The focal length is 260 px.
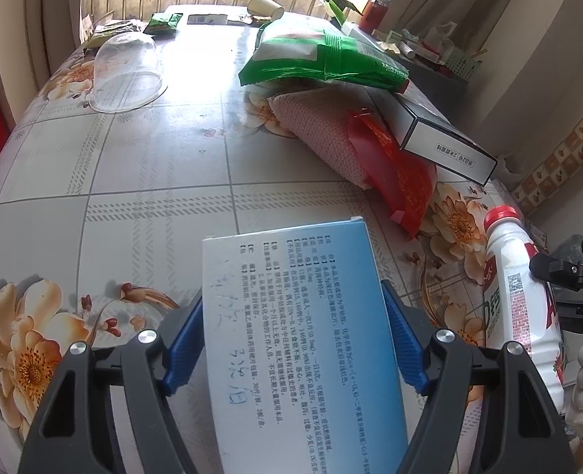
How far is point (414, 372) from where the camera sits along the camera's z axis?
2.75 inches

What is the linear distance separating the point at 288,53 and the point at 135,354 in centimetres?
20.0

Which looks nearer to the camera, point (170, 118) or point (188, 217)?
point (188, 217)

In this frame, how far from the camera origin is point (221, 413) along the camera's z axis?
0.235 feet

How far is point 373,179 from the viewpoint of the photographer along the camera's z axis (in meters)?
0.166

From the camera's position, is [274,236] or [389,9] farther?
[389,9]

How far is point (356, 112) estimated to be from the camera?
176 mm

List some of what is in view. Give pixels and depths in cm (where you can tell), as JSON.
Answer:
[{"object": "pink cloth", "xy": [321, 135], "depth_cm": 17.7}, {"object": "upturned clear plastic bowl", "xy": [125, 71]}, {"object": "blue-and-white medicine box", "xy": [296, 310], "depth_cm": 9.0}, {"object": "red wrapper", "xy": [402, 177], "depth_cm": 16.1}, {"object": "long grey-white box", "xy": [436, 135], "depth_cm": 13.6}, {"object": "flowered tablecloth", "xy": [125, 212], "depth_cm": 13.7}]

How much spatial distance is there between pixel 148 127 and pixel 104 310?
0.472ft

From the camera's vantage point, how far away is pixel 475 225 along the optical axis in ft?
0.720

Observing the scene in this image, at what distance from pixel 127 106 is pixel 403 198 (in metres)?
0.242

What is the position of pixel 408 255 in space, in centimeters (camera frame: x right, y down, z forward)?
(8.5, 1.4, 17.7)

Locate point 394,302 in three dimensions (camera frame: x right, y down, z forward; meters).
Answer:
(0.040, 0.026, 0.094)

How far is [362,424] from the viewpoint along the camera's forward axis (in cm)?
6.9

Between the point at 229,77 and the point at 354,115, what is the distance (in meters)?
0.153

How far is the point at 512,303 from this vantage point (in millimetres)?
132

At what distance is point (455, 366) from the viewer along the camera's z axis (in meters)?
0.058

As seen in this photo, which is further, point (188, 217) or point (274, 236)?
point (188, 217)
